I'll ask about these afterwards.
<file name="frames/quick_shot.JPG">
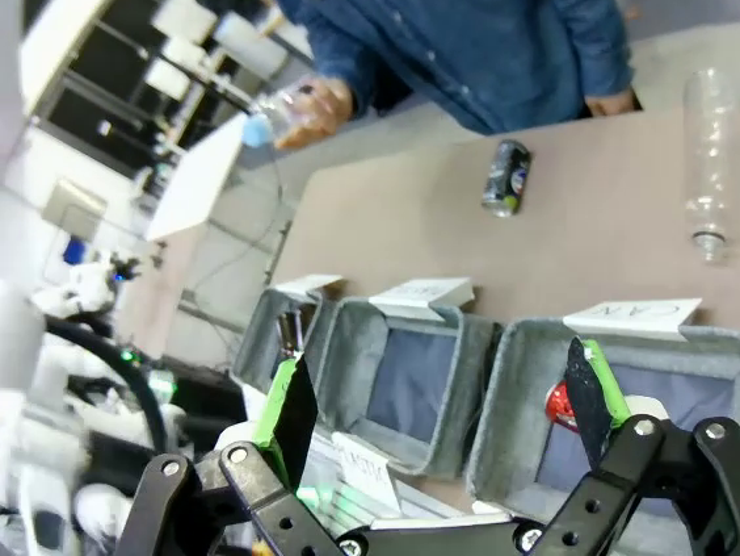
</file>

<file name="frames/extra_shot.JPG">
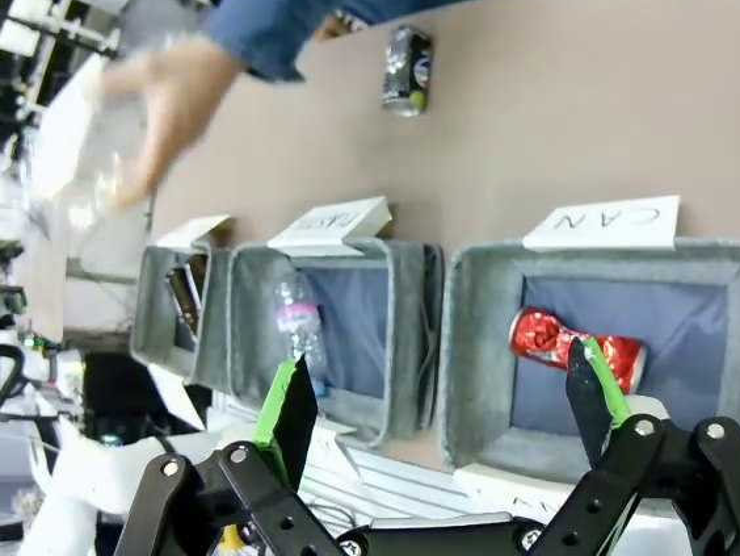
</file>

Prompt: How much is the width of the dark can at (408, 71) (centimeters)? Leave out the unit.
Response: 6.0

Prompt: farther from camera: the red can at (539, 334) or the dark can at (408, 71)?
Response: dark can

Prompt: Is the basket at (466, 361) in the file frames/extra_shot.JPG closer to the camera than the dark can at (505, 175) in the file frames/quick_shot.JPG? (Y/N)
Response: Y

